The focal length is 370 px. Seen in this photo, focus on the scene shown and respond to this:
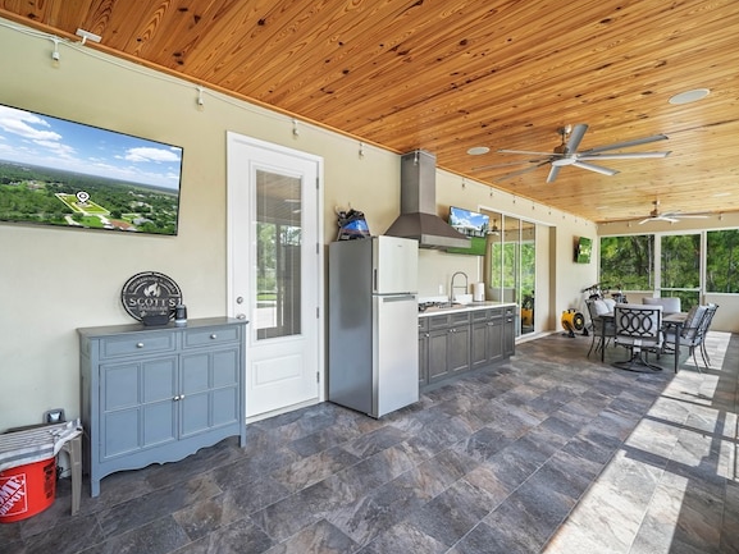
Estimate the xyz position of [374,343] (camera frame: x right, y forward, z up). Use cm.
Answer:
(4, 340, -61)

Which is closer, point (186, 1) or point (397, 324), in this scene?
point (186, 1)

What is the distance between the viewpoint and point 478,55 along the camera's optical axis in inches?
103

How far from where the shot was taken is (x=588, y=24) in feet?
7.53

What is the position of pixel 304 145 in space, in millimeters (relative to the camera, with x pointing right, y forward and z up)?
(-653, 3662, 1314)

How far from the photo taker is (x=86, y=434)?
89.1 inches

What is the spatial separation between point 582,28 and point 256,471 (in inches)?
139

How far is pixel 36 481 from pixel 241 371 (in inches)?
48.5

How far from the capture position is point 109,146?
94.5 inches

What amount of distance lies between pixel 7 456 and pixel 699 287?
12010mm

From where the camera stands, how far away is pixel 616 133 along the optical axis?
13.5 ft

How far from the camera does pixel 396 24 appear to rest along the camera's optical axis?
227 centimetres

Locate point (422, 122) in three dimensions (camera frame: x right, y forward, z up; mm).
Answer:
(527, 3749, 1564)

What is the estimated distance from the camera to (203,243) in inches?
116

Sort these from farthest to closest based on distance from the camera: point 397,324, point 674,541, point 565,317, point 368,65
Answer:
1. point 565,317
2. point 397,324
3. point 368,65
4. point 674,541

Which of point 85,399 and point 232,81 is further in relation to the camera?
point 232,81

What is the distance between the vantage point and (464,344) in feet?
15.3

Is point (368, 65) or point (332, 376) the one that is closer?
point (368, 65)

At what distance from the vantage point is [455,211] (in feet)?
17.4

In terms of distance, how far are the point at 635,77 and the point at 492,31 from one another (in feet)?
4.59

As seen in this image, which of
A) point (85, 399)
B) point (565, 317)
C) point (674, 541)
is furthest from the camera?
point (565, 317)

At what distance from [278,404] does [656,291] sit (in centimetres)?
1006

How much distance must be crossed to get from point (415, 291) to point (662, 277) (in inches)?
352
